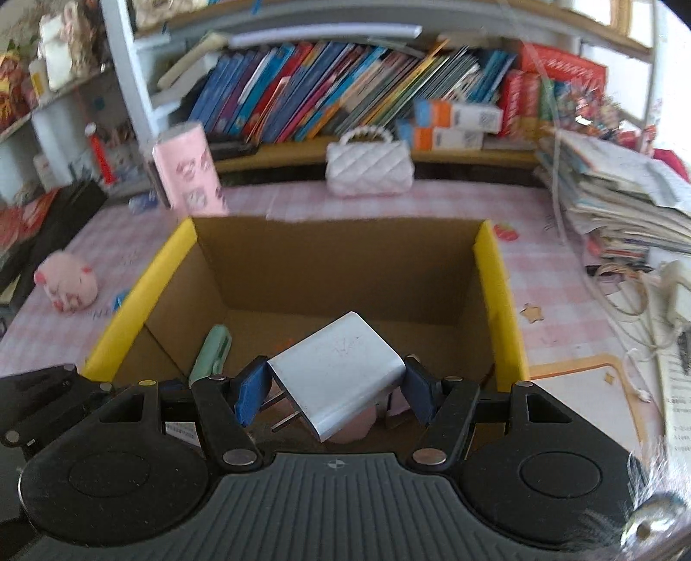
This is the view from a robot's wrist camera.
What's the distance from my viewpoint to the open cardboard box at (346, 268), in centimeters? ~25.2 centimeters
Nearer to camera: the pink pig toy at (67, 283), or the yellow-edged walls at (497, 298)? The yellow-edged walls
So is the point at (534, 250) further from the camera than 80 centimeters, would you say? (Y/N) N
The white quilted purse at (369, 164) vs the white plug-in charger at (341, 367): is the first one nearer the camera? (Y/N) N
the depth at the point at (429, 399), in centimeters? ~9.3 centimeters
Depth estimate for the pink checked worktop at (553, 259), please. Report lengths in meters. ~0.331 meters
